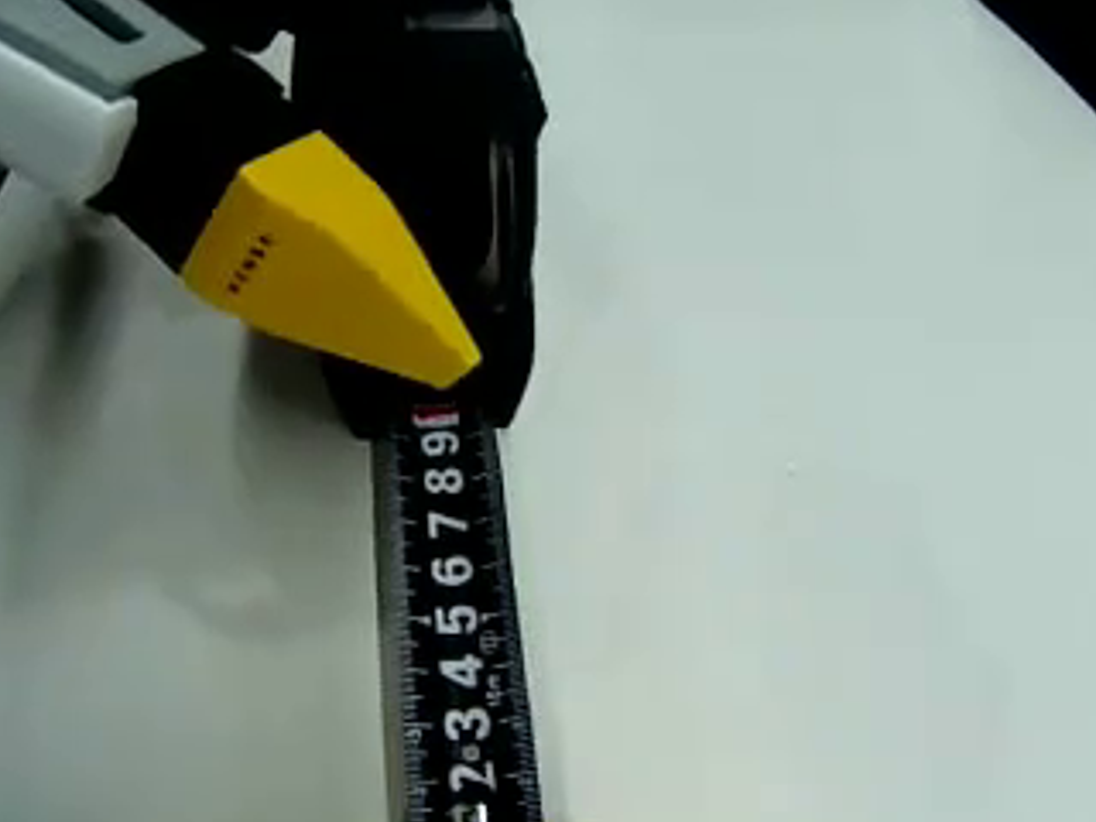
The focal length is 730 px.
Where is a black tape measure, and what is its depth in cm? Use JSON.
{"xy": [474, 806], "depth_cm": 11.6}
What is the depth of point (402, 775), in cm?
13.0
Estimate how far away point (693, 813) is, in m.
0.125
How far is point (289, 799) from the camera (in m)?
0.128
